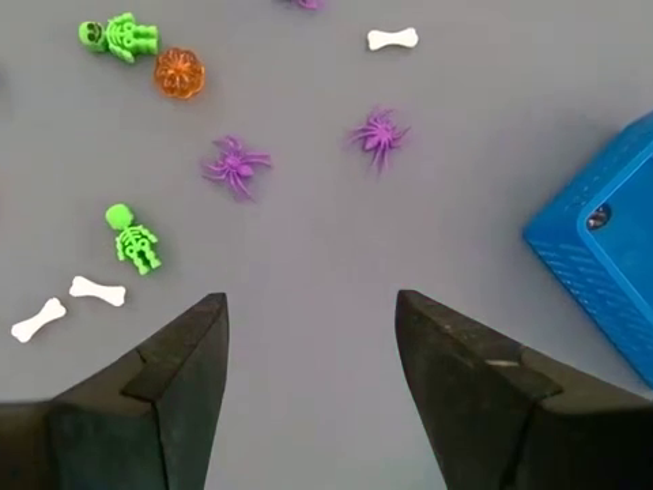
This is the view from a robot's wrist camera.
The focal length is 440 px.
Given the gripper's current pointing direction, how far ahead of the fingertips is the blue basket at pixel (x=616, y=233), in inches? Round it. roughly 5 in
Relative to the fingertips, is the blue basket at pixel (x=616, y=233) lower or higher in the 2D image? higher
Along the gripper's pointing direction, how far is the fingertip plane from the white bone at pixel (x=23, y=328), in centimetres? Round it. roughly 8 cm
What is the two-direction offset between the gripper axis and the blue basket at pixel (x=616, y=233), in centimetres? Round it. right: 18 cm, then down: 2 cm
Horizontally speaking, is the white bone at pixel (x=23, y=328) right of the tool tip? no
